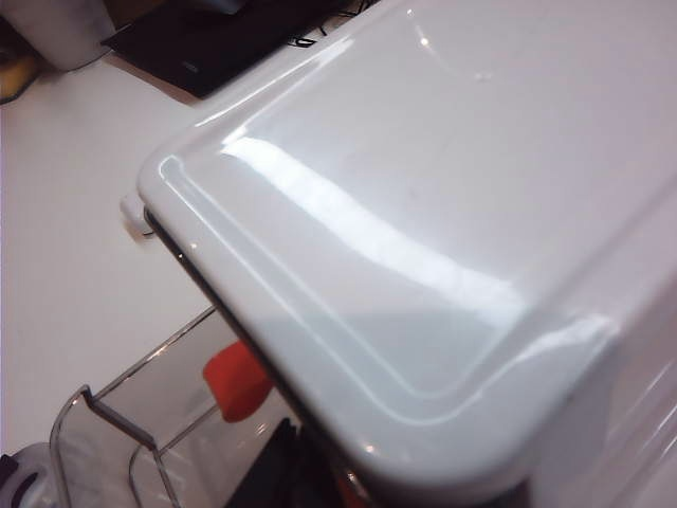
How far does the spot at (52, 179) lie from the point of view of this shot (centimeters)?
52.5 cm
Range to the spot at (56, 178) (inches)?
20.6 in
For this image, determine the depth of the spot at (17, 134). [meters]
0.649 m
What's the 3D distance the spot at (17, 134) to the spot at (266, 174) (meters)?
0.686 m
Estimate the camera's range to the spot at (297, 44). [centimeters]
56.4 cm
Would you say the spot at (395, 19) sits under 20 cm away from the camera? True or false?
True
